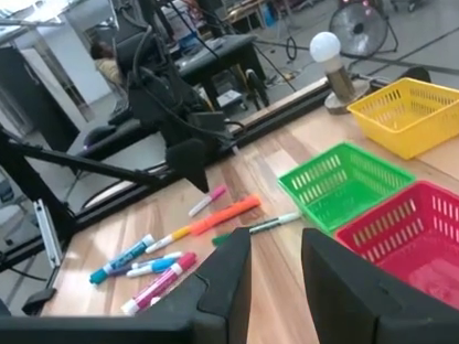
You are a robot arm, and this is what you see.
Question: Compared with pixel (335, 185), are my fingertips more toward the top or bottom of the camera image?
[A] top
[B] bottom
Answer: B

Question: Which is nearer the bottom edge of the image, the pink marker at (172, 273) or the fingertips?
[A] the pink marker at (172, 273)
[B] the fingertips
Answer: A

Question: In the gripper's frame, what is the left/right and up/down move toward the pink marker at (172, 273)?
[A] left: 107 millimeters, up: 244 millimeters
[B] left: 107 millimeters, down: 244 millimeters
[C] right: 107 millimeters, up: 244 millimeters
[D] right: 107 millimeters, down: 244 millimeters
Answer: B

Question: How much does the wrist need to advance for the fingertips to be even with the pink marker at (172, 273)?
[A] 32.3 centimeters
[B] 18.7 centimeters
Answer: A

